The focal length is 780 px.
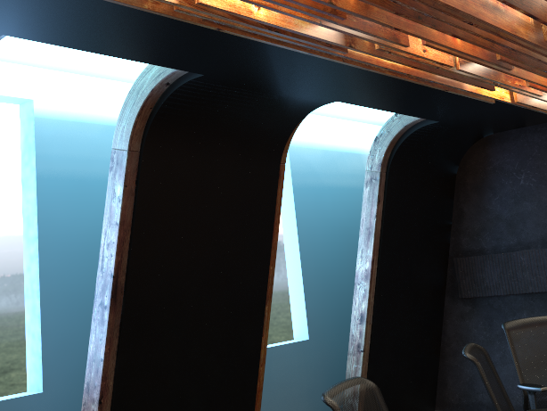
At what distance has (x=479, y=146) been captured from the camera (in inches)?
354

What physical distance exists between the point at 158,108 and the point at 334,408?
2740 millimetres

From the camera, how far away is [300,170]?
8.88 m

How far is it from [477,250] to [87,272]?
4.62 m

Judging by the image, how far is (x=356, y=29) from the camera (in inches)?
158

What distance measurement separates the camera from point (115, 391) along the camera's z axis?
5527mm

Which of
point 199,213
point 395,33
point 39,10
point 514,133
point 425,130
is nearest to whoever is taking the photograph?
point 39,10

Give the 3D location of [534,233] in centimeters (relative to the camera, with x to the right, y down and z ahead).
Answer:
(281, 29, 862)

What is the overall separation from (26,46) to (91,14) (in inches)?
87.0

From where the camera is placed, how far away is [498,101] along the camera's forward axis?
689 cm

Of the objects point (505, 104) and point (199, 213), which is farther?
point (505, 104)

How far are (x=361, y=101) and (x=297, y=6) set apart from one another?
110 inches

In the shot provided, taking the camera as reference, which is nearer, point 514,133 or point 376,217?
point 376,217

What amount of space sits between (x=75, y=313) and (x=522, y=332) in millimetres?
3413

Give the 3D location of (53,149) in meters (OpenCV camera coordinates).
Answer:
(-1.78, -0.45, 6.29)

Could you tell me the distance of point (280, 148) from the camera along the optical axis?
6.53 meters

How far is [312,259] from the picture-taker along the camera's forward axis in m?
8.81

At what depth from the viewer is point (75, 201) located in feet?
21.0

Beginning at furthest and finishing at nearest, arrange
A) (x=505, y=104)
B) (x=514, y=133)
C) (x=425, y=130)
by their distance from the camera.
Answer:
(x=514, y=133), (x=425, y=130), (x=505, y=104)

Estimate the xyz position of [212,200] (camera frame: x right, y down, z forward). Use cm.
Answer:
(-47, -4, 602)

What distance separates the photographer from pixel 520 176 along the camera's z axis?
8703 mm

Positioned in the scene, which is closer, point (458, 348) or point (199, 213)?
point (199, 213)

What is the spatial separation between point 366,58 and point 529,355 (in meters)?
2.66
